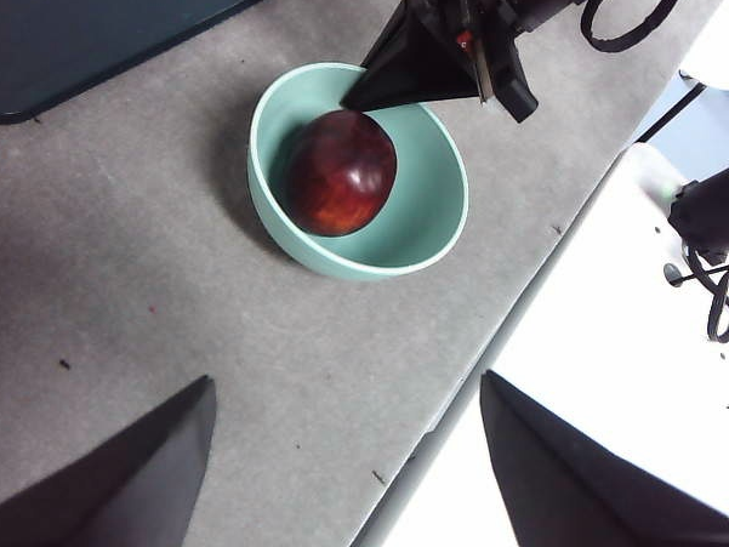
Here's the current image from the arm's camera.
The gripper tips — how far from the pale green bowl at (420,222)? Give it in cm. My estimate: 19.3 cm.
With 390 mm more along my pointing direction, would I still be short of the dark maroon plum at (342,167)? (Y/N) N
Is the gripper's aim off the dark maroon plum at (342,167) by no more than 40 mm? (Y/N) Y
